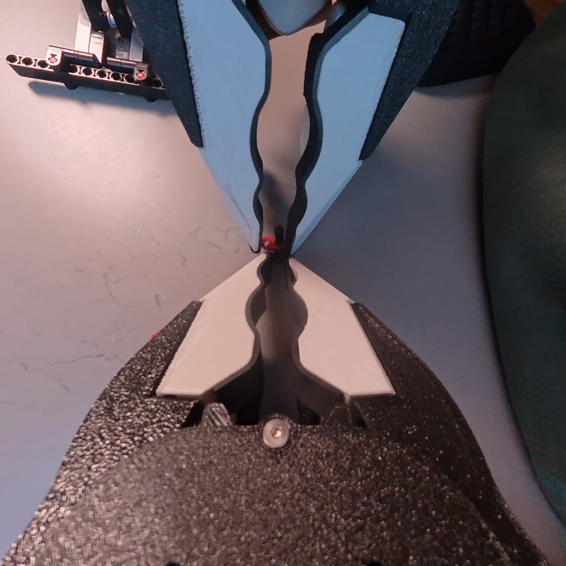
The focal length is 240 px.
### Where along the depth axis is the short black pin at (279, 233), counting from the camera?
About 14.7 centimeters from the camera.

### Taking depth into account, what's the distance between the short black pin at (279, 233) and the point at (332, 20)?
9.0 centimeters

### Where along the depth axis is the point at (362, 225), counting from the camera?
The point at (362, 225) sits about 16.9 centimeters away.

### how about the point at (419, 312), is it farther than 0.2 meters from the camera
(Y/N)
N

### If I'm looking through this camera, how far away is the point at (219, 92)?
Looks like 8.0 centimeters.

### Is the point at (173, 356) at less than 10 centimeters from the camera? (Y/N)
Y

